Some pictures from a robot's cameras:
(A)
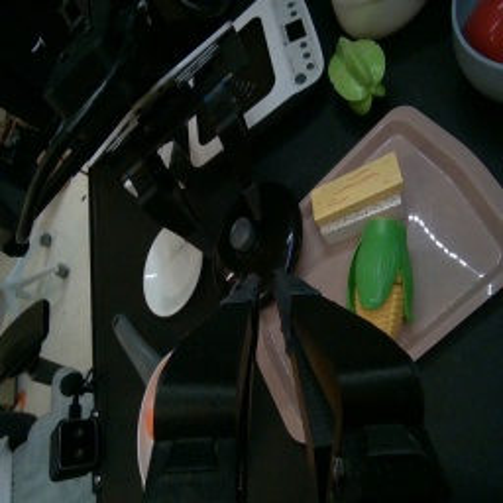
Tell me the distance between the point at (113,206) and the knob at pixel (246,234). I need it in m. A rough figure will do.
0.33
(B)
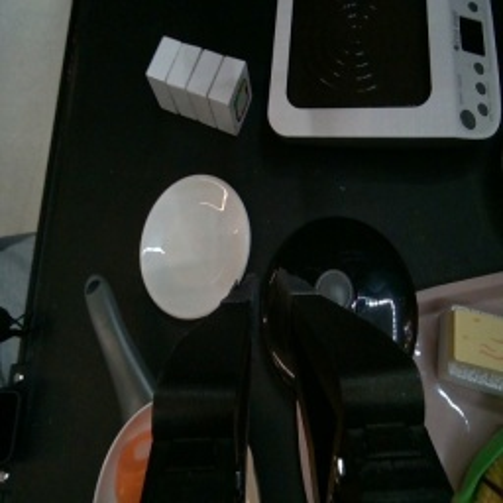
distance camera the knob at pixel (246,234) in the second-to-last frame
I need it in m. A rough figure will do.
0.31
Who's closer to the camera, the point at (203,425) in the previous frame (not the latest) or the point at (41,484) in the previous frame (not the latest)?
point at (203,425) in the previous frame (not the latest)
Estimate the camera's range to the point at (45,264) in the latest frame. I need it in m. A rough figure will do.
0.30
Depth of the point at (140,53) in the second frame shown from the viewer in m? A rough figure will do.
0.36
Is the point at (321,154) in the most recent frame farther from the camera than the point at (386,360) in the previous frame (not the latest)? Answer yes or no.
Yes.
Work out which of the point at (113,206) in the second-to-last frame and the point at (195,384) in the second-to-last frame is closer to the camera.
point at (195,384) in the second-to-last frame
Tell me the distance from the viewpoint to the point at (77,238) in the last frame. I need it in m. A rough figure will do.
0.30
